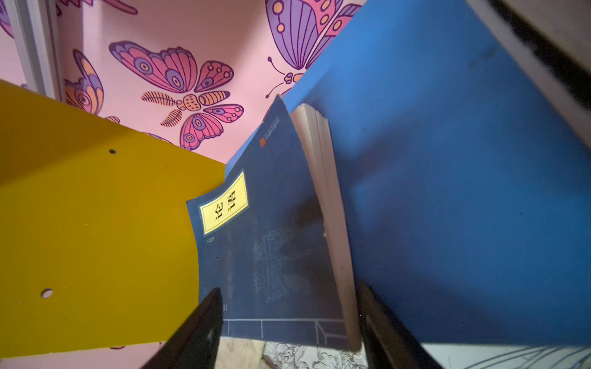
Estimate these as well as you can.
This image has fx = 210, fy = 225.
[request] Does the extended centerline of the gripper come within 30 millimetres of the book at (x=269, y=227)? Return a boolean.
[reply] True
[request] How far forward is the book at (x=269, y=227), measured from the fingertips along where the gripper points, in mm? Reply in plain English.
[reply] The gripper's remaining advance to be level with the book at (x=269, y=227) is 50 millimetres.
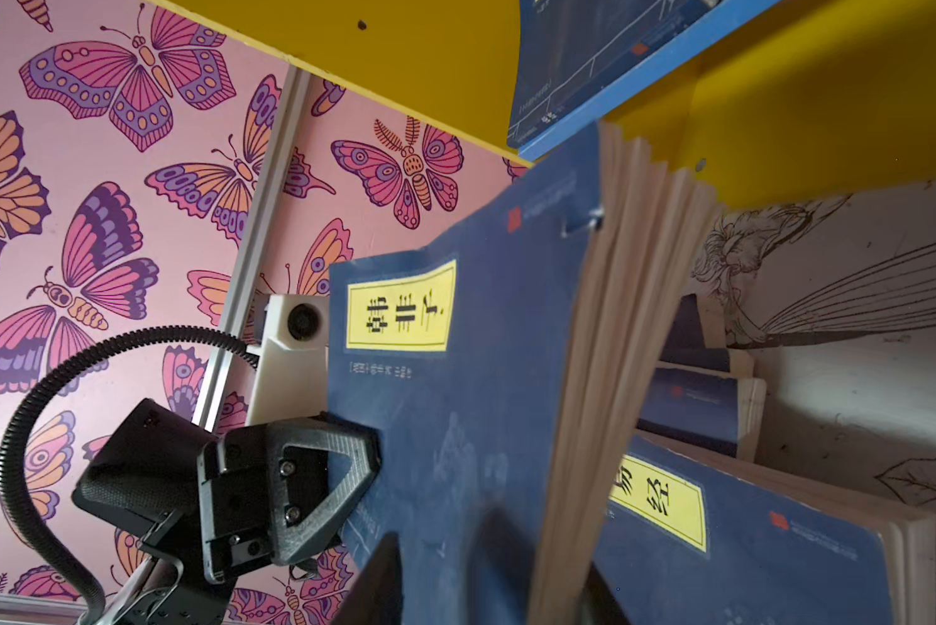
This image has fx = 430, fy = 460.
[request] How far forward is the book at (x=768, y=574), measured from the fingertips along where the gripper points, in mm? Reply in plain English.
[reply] The gripper's remaining advance to be level with the book at (x=768, y=574) is 49 millimetres.
